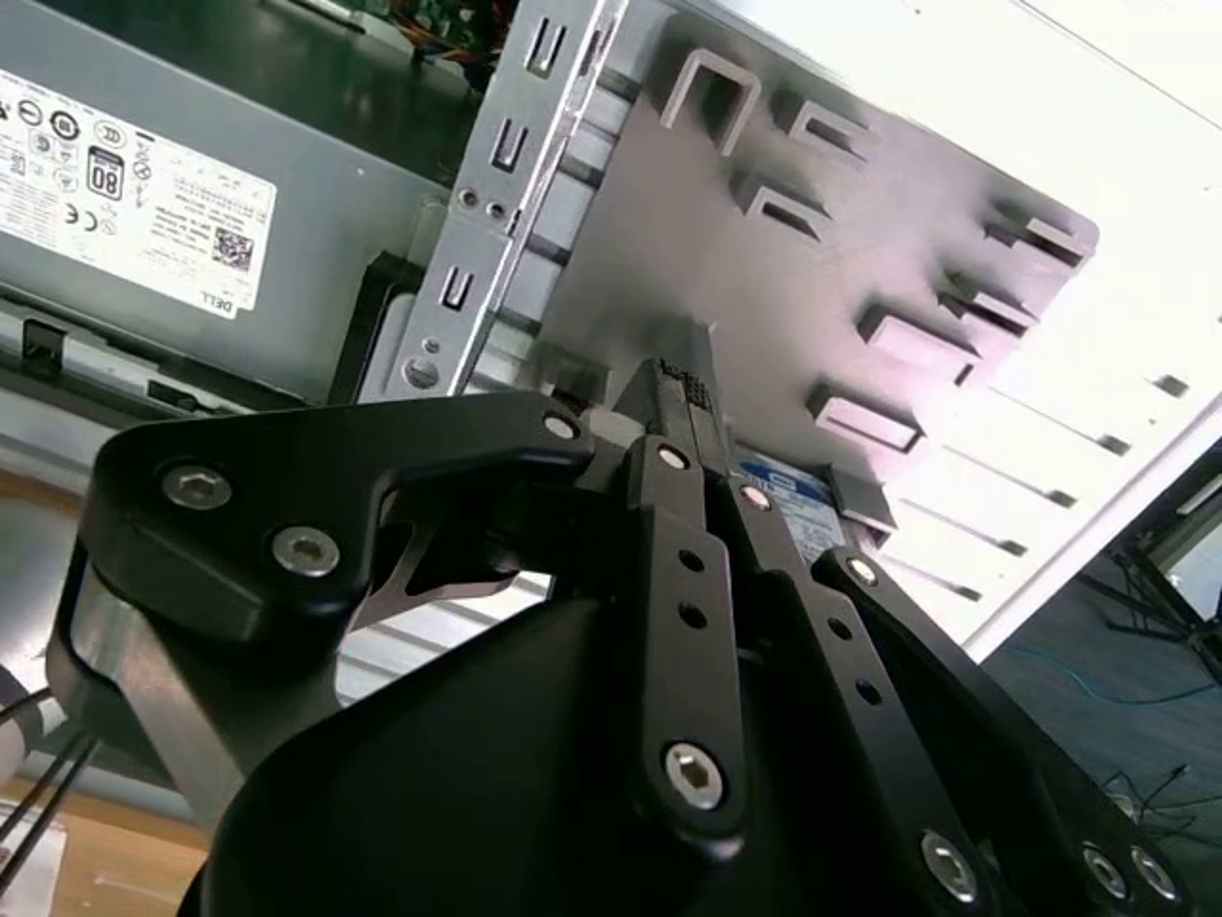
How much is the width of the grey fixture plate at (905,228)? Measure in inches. Close to 8.3 in.
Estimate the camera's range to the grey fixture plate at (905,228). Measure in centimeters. 34.0 cm.
